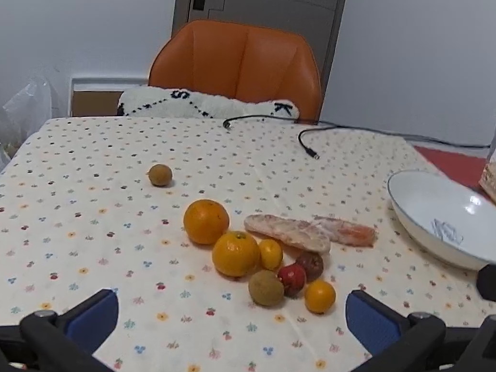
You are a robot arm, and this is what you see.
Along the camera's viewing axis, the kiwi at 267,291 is 267 mm out.
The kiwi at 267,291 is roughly 28 mm across.
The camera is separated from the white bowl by 433 mm.
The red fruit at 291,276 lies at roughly 281 mm from the camera.
